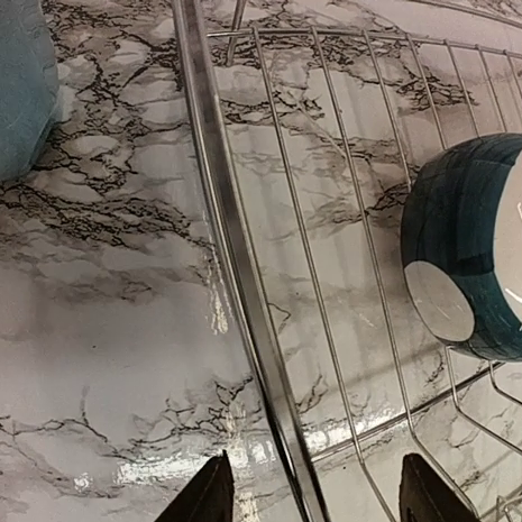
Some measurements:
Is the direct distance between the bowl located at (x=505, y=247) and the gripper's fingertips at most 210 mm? Yes.
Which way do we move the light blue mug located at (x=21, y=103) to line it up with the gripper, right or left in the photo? Right.
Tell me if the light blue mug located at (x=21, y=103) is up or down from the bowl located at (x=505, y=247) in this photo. Up.
